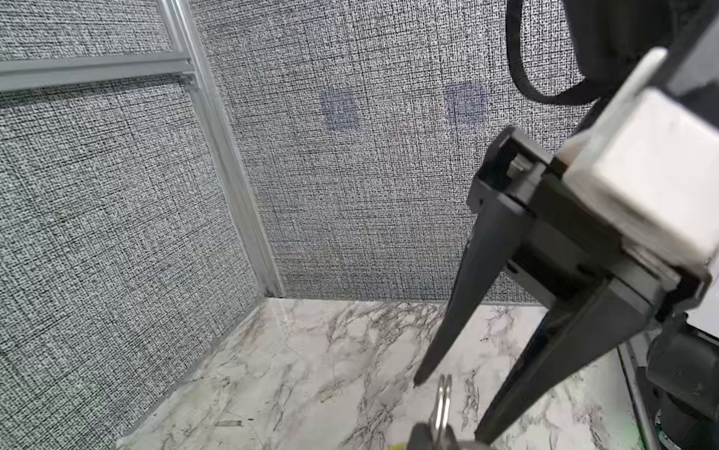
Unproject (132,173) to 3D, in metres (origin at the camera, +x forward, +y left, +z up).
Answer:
(0.694, 0.360, 0.078)

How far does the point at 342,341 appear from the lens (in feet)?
2.23

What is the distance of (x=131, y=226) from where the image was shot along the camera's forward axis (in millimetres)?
690

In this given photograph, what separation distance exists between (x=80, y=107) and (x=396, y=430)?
24.61 inches

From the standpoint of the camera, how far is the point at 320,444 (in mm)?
507

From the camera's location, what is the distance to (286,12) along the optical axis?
0.68 m

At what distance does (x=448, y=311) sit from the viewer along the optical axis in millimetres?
147

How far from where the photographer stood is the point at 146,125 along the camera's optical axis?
71.5 centimetres

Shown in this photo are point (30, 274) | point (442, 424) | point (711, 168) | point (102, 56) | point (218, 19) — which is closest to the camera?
point (711, 168)

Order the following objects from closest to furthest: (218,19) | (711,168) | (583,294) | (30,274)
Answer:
(711,168) → (583,294) → (30,274) → (218,19)

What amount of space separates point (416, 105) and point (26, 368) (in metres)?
0.65

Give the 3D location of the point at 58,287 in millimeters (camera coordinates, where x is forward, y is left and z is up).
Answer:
(603, 405, -82)

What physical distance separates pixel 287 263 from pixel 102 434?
414mm

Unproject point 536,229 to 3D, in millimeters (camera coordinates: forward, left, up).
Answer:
(143, -74, -2)

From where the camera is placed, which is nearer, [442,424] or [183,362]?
[442,424]

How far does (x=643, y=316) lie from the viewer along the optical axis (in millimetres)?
118

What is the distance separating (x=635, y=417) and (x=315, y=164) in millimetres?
657

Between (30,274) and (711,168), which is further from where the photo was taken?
(30,274)

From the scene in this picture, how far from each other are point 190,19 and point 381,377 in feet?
2.25

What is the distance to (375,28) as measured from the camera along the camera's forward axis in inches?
24.63

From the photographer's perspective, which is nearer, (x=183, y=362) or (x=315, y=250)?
(x=183, y=362)

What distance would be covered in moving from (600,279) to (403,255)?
0.65m

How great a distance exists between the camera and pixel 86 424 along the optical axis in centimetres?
61.3
